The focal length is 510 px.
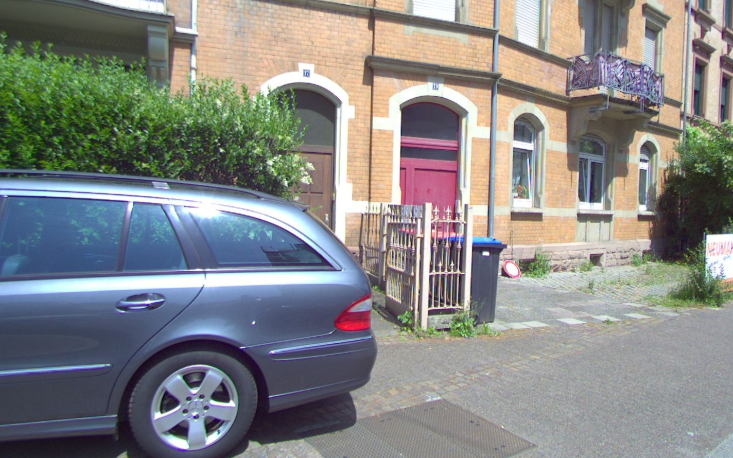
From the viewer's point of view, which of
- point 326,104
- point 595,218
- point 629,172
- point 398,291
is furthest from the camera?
point 629,172

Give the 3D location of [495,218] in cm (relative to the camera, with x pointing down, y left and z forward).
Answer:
(-21, -267, 1047)

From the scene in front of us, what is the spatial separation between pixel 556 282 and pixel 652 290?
172 centimetres

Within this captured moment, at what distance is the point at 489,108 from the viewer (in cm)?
998

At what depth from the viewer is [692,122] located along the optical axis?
16.3 metres

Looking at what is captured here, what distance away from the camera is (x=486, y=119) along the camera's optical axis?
32.8 ft

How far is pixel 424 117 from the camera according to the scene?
11.3 m

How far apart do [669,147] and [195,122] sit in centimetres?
1538

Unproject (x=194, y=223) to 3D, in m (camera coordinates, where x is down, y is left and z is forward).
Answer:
(-0.03, 0.95, 2.85)

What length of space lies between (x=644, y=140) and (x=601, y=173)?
193 cm

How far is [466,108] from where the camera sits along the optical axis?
985 cm

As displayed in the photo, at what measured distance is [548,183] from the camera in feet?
38.0

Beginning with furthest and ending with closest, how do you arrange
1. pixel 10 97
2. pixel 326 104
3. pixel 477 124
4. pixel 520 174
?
1. pixel 520 174
2. pixel 477 124
3. pixel 326 104
4. pixel 10 97

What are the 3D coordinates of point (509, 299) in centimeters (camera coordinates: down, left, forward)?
(106, -226, 803)

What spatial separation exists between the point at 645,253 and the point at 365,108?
10086 mm

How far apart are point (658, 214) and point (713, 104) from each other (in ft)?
18.7

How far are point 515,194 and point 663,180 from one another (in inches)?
282

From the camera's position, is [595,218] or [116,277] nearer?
[116,277]

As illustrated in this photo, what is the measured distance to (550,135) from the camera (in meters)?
11.5

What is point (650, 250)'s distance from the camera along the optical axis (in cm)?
1442

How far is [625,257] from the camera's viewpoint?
1382 centimetres

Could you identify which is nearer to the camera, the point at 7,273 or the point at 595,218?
the point at 7,273

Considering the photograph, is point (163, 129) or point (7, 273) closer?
point (7, 273)
